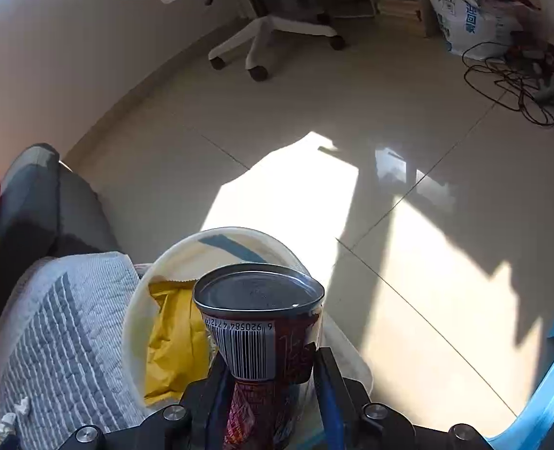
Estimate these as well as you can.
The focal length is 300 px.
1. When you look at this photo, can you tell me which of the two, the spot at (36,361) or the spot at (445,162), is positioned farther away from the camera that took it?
the spot at (445,162)
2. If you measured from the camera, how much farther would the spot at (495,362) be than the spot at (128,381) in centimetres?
about 14 centimetres
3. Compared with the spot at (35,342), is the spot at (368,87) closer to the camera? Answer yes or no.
no
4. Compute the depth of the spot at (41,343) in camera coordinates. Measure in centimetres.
about 35 centimetres
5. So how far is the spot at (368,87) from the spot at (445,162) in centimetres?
about 36 centimetres
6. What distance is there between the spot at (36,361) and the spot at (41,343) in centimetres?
about 4 centimetres
